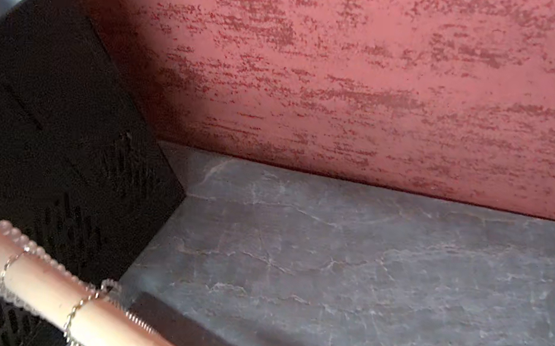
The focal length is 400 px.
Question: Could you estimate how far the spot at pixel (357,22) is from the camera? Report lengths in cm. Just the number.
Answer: 34.7

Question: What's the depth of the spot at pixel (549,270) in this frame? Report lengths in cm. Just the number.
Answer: 39.0

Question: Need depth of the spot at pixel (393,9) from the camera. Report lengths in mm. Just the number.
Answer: 325

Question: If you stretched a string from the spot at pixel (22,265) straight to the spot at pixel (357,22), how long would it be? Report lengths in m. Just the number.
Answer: 0.293

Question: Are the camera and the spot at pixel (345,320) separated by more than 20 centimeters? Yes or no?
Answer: Yes.

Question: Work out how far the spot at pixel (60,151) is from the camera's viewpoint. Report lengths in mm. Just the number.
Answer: 352

